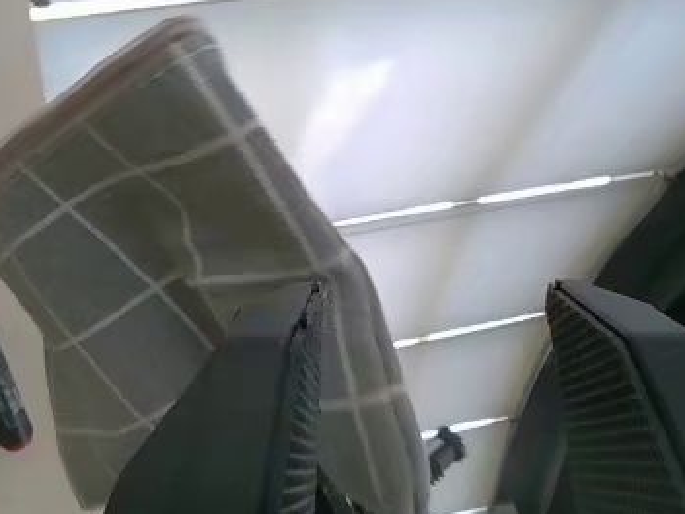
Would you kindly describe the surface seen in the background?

Pale panels with bright gaps

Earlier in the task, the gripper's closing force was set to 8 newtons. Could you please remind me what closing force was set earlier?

8 newtons

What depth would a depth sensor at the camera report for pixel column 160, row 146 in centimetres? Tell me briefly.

Looking through the camera, pixel column 160, row 146 is about 18.6 centimetres away.

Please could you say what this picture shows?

Two dark ridged gripper fingers are near a grey plaid fabric item, with pale panels separated by bright lines behind it.

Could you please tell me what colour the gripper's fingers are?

Dark grey to black

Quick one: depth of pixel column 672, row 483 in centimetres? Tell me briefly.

Pixel column 672, row 483 sits 6.4 centimetres from the camera.

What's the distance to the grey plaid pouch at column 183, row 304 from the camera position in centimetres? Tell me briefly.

The grey plaid pouch at column 183, row 304 sits 21.2 centimetres from the camera.

